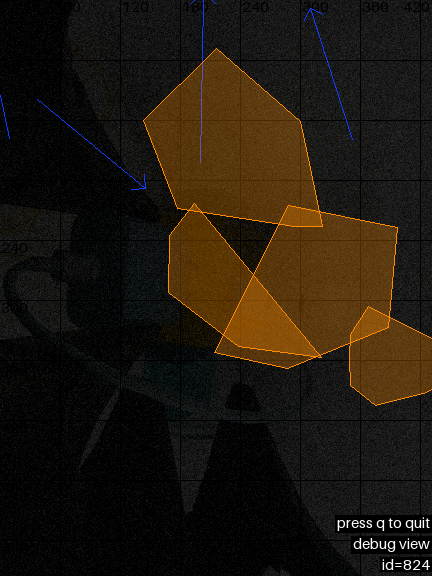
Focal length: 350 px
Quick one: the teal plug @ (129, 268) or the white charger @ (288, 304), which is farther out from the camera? the white charger
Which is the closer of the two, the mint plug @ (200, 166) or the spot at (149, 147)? the mint plug @ (200, 166)
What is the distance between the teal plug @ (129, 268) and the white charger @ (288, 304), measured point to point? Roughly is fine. 63 millimetres
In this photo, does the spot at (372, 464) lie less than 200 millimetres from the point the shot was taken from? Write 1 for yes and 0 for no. 0
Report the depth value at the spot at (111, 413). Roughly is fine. 133 millimetres
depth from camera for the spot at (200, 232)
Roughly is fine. 151 millimetres
